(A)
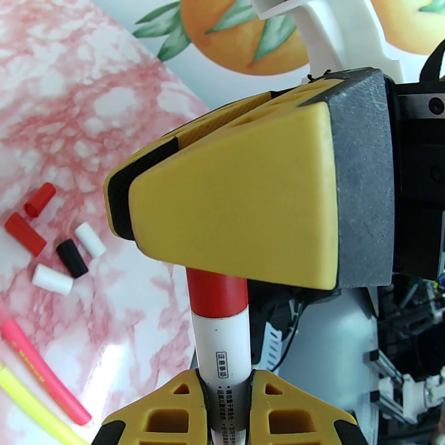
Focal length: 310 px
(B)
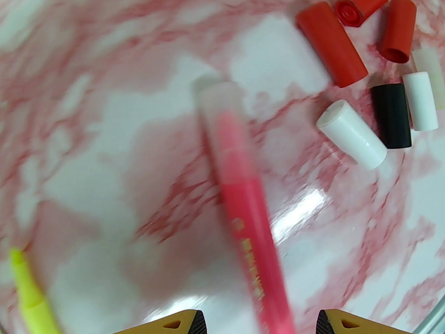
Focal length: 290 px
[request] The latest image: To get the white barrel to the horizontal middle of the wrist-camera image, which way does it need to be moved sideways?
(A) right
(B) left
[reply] B
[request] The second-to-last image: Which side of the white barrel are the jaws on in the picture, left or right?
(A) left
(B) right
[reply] B
